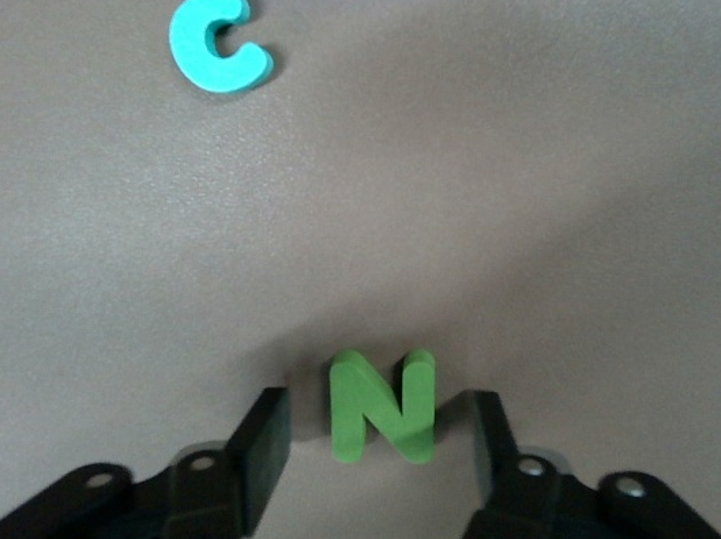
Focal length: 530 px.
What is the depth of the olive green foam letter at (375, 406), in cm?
14.9
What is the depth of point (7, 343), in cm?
15.2
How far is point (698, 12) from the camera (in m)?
0.134
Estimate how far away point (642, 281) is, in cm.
14.8
